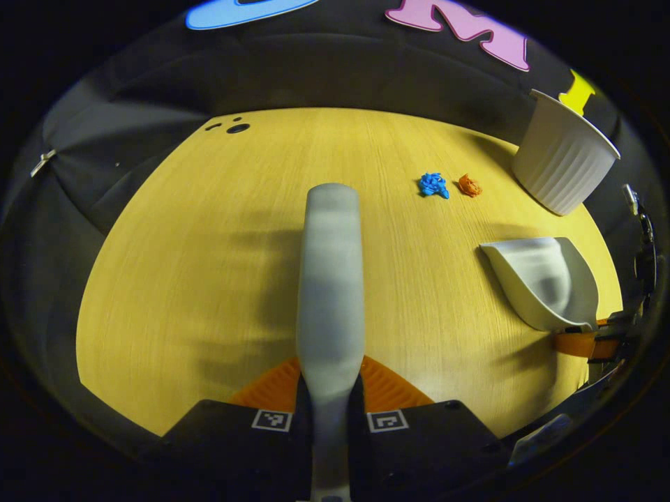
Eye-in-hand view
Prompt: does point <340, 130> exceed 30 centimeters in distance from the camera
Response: Yes

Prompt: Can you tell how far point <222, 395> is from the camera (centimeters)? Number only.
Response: 14.0

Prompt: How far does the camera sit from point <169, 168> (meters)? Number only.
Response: 0.324

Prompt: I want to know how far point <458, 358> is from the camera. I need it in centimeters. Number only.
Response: 16.9

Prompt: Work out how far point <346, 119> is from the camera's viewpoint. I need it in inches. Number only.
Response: 16.6

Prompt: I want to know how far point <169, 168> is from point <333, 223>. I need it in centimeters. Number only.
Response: 41.3

